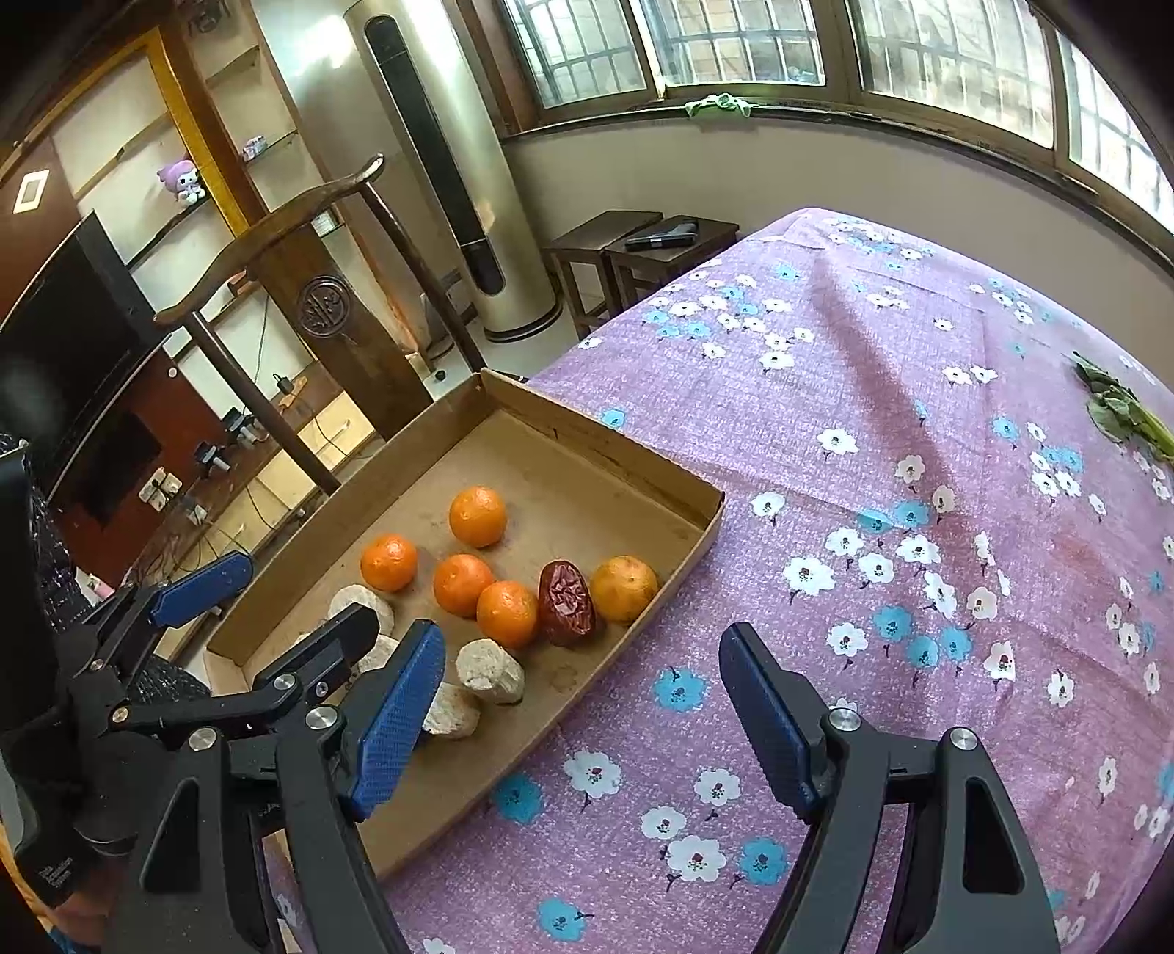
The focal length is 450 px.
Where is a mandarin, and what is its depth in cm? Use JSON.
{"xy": [389, 558], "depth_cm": 24.4}
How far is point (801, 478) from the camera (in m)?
0.25
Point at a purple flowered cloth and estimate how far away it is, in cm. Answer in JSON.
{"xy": [935, 541], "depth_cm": 19.7}
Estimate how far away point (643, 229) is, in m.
1.28
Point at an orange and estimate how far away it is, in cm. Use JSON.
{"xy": [475, 511], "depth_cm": 25.1}
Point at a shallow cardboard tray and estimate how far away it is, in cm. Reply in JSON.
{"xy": [588, 494], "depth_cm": 27.8}
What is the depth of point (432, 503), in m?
0.30
